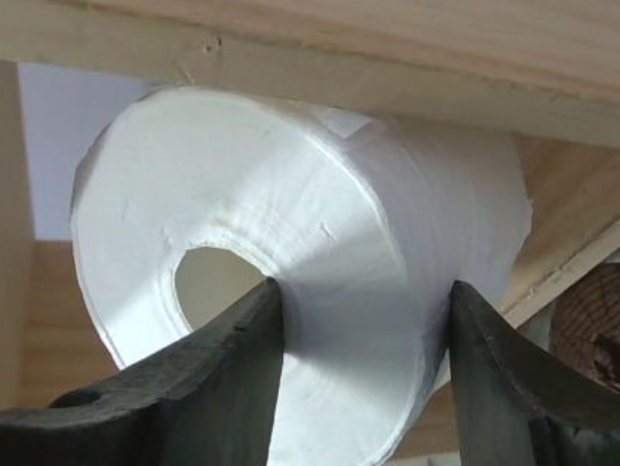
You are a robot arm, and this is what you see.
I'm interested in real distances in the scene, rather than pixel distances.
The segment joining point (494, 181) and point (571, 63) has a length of 4 centimeters.
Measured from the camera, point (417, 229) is 13 centimeters away.
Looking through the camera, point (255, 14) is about 11 centimeters away.
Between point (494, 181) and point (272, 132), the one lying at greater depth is point (494, 181).
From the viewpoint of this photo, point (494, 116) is 13 centimeters away.
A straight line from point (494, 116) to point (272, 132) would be 5 centimeters long.
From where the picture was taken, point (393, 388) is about 14 centimeters away.
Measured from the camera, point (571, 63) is 13 centimeters away.
